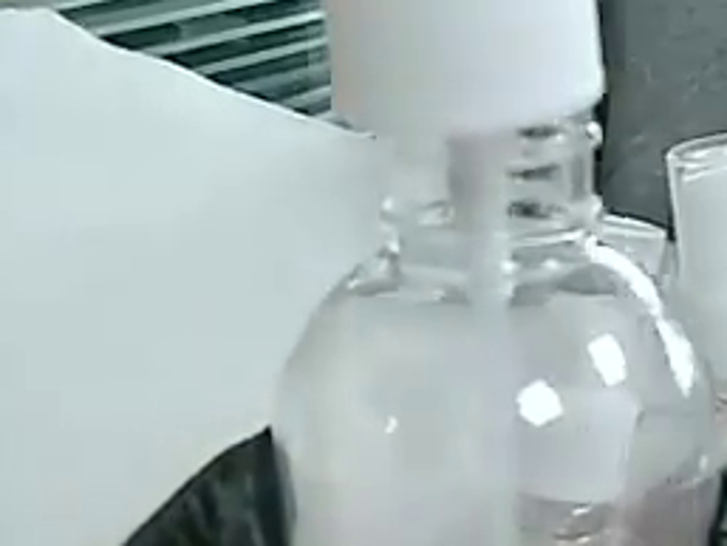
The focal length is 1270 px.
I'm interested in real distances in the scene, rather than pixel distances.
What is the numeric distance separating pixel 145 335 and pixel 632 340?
336mm

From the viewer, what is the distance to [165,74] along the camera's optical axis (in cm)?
66.5

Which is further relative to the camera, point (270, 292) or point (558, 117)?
point (270, 292)

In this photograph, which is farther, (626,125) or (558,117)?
(626,125)

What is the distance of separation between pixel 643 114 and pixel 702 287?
0.977 feet

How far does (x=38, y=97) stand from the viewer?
24.51 inches

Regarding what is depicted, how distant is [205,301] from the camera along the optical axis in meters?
0.461

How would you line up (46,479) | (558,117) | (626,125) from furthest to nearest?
(626,125) > (46,479) > (558,117)

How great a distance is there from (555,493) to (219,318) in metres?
0.343

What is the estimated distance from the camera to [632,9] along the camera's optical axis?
19.99 inches

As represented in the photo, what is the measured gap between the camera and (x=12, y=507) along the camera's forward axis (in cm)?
35.7

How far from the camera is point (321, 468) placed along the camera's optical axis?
12.2 cm

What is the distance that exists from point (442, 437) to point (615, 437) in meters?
0.016

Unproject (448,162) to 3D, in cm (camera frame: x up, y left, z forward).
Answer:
(0.9, -0.7, 10.9)

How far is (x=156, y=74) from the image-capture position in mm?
664

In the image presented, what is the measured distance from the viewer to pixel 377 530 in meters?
0.119

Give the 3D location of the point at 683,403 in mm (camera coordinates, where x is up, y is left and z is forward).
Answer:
(-13, -31, 121)

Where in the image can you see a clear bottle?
[468, 465]
